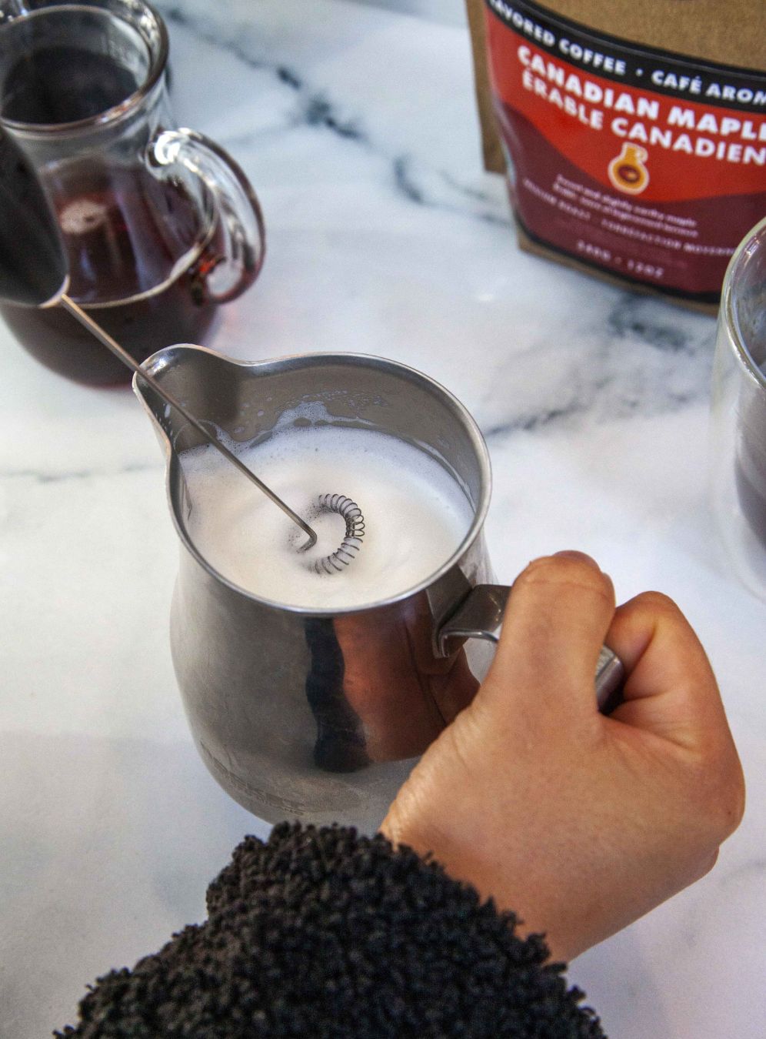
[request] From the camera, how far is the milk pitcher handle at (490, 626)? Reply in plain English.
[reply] I'd estimate 380 millimetres.
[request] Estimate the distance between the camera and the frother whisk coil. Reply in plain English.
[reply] That's 416 millimetres.
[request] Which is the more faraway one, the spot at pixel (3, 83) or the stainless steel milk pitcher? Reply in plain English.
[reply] I think the spot at pixel (3, 83).
